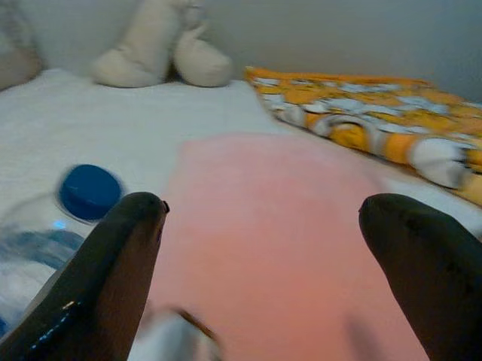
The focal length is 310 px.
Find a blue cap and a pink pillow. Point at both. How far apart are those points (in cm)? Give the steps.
Blue cap: pixel (89, 191), depth ≈ 15.1 cm
Pink pillow: pixel (265, 257), depth ≈ 17.1 cm
Difference across the image ≈ 9.6 cm
Depth difference = 17.1 - 15.1 = 2.0 cm
Straight-line distance = √(difference across the image² + depth difference²) = √(9.6² + 2.0²) = 9.8 cm
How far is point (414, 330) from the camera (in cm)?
8.1
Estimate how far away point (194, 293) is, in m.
0.154
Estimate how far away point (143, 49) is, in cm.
98.3
